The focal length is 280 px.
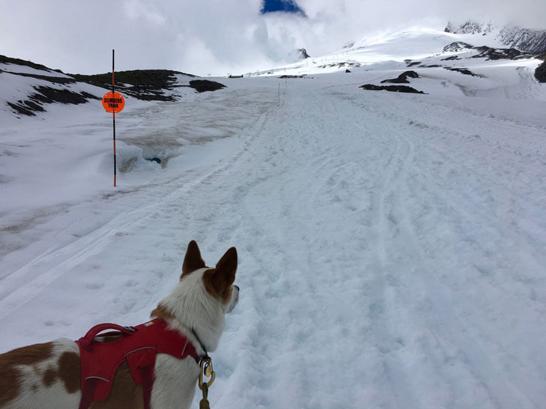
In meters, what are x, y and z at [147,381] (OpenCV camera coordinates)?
(-0.80, 1.13, 1.76)

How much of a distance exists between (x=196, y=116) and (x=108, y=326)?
16863mm

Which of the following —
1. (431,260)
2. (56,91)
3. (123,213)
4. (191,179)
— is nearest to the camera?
(431,260)

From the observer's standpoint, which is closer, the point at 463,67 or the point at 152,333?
the point at 152,333

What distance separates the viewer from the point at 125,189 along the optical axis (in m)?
7.07

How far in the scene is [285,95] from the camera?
3078cm

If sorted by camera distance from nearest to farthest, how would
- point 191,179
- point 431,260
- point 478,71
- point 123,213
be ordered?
point 431,260 < point 123,213 < point 191,179 < point 478,71

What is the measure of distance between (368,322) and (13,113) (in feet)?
50.4

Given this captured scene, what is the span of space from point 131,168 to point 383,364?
28.6 feet

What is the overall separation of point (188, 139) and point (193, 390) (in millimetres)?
11273

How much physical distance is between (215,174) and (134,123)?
8.04m

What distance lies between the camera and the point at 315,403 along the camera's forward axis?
98.7 inches

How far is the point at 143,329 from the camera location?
194 cm

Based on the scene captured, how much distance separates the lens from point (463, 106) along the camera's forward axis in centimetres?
1923

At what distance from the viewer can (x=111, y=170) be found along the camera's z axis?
8.19 metres

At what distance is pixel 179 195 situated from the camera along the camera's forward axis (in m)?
6.86

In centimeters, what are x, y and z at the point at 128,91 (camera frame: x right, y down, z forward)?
(-1323, -1042, 2523)

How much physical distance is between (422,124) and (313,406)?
1418cm

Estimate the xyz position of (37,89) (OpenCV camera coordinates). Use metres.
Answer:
(-12.56, -6.15, 14.71)

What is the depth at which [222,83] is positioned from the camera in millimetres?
46125

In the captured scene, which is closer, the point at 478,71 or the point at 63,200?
the point at 63,200

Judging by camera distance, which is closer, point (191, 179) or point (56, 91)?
point (191, 179)

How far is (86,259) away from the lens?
169 inches
